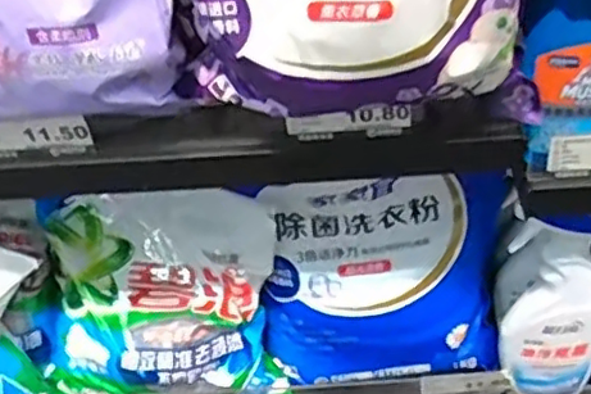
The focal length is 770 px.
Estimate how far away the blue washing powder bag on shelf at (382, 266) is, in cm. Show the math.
Edge pixels: (256, 195), (506, 195)
True span ≈ 24.4 cm
Apparent span = 506 - 256 = 250 px
Depth = focal length * true span / apparent span = 770 * 24.4 / 250 = 75.2 cm
